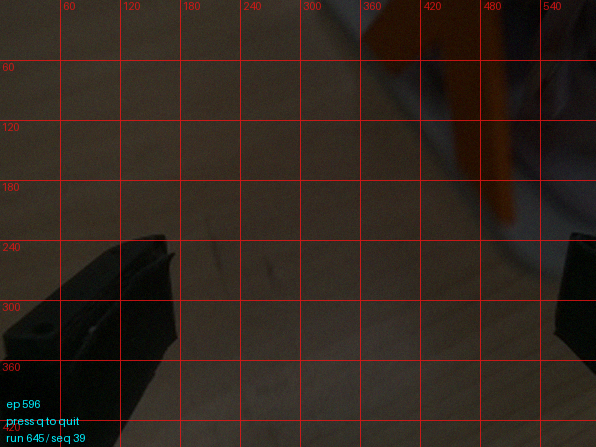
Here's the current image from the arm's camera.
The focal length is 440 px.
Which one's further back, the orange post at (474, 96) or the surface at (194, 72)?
The surface at (194, 72).
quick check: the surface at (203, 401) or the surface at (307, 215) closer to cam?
The surface at (203, 401).
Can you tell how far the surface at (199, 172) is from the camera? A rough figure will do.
Roughly 23 cm.
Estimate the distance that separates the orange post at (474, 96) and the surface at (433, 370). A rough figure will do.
Roughly 11 cm.
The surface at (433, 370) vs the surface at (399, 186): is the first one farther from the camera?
No.
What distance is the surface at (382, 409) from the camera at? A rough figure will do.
Roughly 16 cm.
